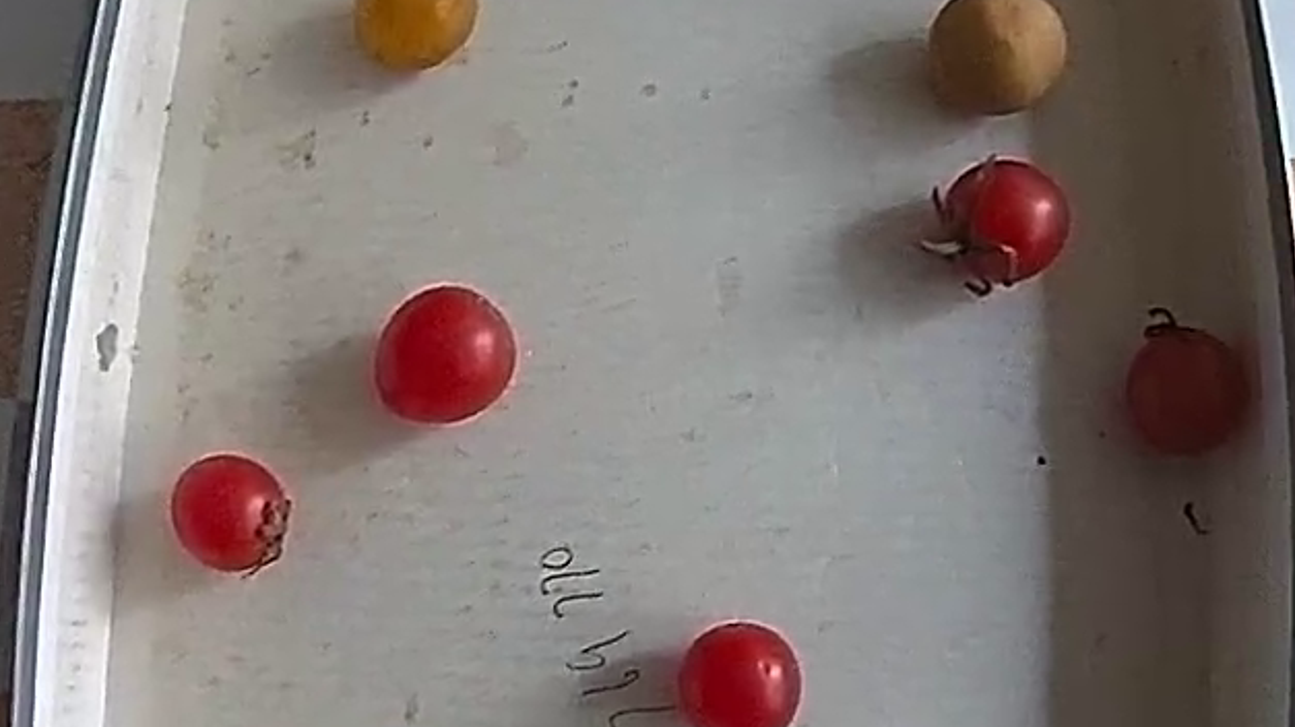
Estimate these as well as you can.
Question: From the point of view of a person staring straight into this camera, is the red tomato at (440, 360) toward their left or right?
Answer: right

Question: If the small yellow tomato at (418, 7) and the matte tan round fruit at (992, 44) swapped places, which one would move rightward in the picture, the small yellow tomato at (418, 7) or the matte tan round fruit at (992, 44)?
Answer: the small yellow tomato

Question: If something is placed just left of the small yellow tomato at (418, 7) in the picture, is it on the side of the small yellow tomato at (418, 7) that faces the matte tan round fruit at (992, 44)?
Answer: no

